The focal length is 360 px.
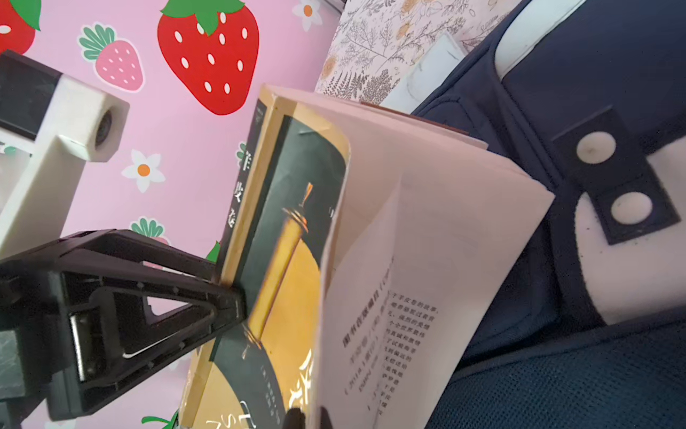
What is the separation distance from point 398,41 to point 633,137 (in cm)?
34.9

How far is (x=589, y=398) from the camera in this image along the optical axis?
149 mm

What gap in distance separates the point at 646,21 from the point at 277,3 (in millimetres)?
590

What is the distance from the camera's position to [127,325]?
15.7 centimetres

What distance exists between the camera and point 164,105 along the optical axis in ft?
1.850

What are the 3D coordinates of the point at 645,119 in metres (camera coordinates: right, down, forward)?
(0.135, -0.039, 0.177)

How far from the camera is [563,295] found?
0.181 meters

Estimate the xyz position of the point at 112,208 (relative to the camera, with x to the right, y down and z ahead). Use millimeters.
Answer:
(-370, -9, 542)

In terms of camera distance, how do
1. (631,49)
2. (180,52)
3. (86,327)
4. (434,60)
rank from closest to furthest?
1. (86,327)
2. (631,49)
3. (434,60)
4. (180,52)

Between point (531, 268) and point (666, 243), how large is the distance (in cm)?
5.3

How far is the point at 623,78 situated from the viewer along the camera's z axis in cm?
18.7

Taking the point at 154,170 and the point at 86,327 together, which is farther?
the point at 154,170

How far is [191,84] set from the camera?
1.907 feet

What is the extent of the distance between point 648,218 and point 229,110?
23.20 inches

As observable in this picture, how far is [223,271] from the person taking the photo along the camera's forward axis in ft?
0.564

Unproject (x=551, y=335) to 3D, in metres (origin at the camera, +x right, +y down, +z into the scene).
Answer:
(0.099, 0.055, 0.183)

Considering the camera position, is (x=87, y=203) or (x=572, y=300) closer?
(x=572, y=300)

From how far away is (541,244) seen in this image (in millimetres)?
200

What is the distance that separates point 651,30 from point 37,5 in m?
0.654

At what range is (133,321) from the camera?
0.158 metres

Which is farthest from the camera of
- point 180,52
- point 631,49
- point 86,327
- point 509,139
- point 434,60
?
point 180,52

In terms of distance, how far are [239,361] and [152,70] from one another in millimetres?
531

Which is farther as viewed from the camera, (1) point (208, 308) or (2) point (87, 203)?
(2) point (87, 203)
